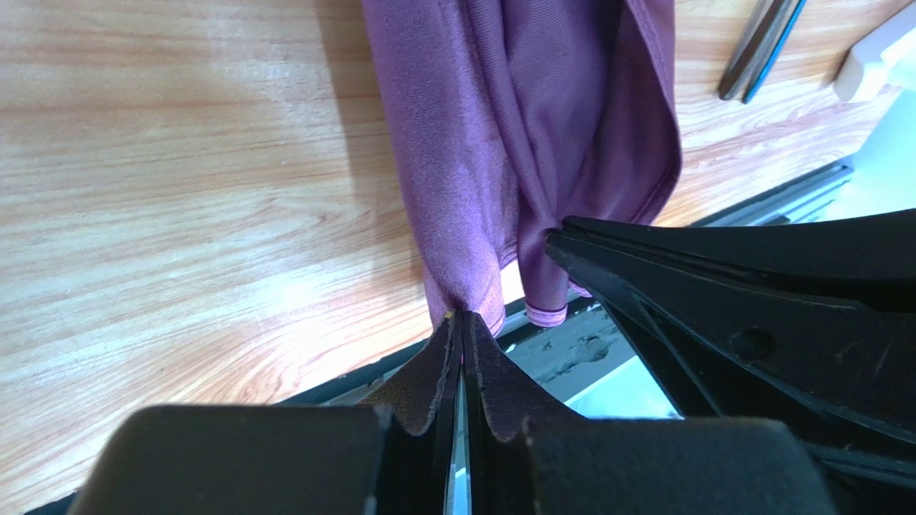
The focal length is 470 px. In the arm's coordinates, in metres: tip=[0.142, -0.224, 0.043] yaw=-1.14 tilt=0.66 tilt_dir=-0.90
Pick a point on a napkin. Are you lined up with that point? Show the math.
Napkin: pixel (516, 129)
Spot straight below the gripper: (398, 255)
Offset right in the picture ≈ 0.036 m
Offset up in the picture ≈ 0.049 m
Picture right, in the arm's axes = (cos(yaw), sin(yaw)) = (cos(-1.14), sin(-1.14)) = (0.418, -0.909)
Picture up, in the arm's axes = (-sin(yaw), cos(yaw)) = (0.909, 0.418)
Move = offset right × picture right + offset up × picture up = 0.036 × (0.418, -0.909) + 0.049 × (0.909, 0.418) = (0.060, -0.012) m
New position = tip + move = (0.142, -0.224) + (0.060, -0.012) = (0.202, -0.236) m
Length of the move = √(0.060² + (-0.012)²) = 0.061 m
Lined up (within 0.02 m)? 0.061 ≥ 0.02, so no
